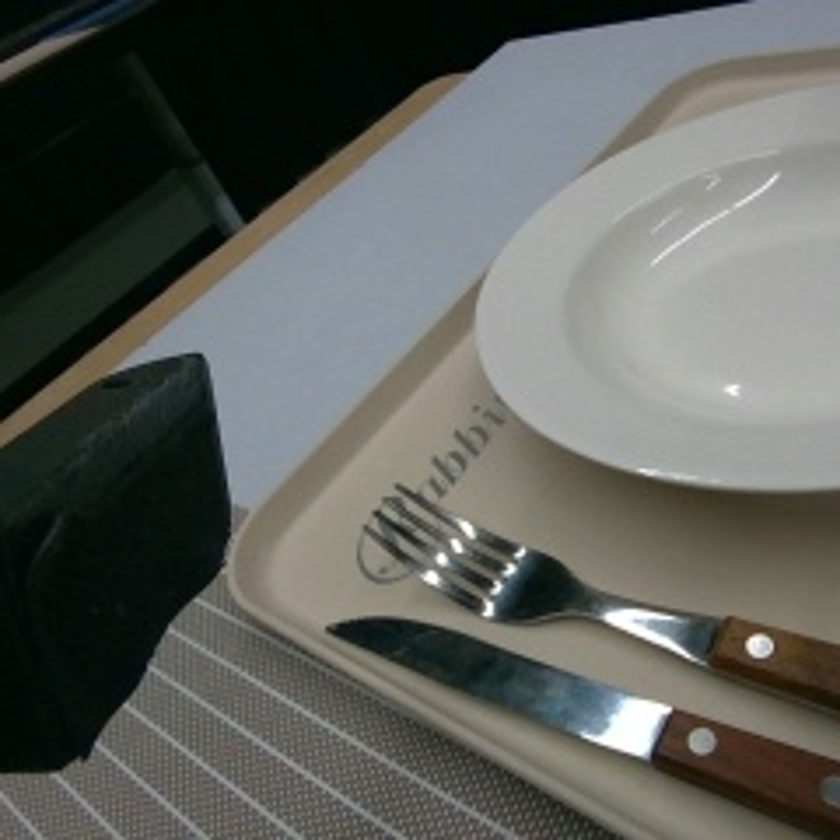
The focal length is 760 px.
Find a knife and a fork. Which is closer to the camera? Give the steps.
Knife: pixel (820, 796), depth ≈ 14.4 cm
Fork: pixel (509, 582), depth ≈ 21.7 cm
Depths: 14.4 < 21.7
Answer: knife
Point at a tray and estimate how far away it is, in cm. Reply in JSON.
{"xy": [820, 565], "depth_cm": 19.1}
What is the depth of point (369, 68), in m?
1.505
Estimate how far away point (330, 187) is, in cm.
56.7
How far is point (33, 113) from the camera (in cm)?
157.2
